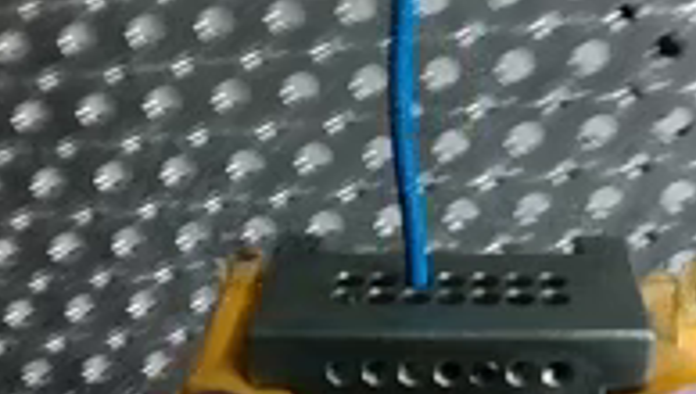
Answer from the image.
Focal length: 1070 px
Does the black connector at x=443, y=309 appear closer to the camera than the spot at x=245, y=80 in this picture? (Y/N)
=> Y
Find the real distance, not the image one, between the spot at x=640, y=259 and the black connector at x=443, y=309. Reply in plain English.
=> distance from the spot at x=640, y=259 to the black connector at x=443, y=309 is roughly 190 millimeters
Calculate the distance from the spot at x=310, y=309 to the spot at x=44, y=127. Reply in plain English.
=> The 3D distance between the spot at x=310, y=309 and the spot at x=44, y=127 comes to 220 millimeters.
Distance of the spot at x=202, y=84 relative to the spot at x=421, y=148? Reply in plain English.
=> The distance separating the spot at x=421, y=148 and the spot at x=202, y=84 is roughly 64 millimeters.
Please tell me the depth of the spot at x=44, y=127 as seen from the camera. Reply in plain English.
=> The spot at x=44, y=127 has a depth from the camera of 321 millimeters.
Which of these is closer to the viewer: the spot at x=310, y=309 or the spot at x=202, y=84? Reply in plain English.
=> Of the two, the spot at x=310, y=309 and the spot at x=202, y=84, the one nearest the camera is the spot at x=310, y=309.
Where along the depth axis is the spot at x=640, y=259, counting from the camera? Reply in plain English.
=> The range from the camera to the spot at x=640, y=259 is 293 millimeters.
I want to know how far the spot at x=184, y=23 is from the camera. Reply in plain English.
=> Along the camera's viewing axis, the spot at x=184, y=23 is 303 millimeters out.
